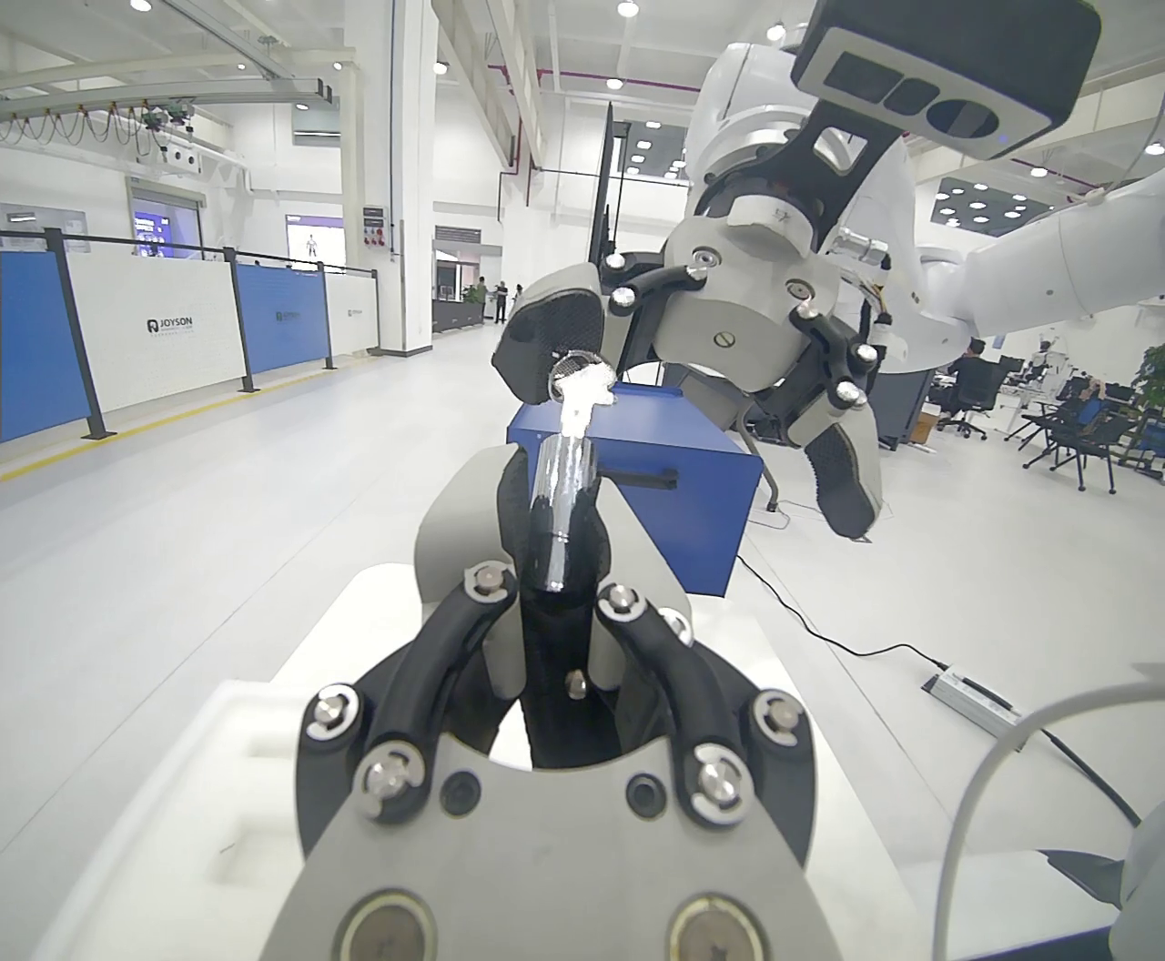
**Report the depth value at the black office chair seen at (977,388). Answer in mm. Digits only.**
5291

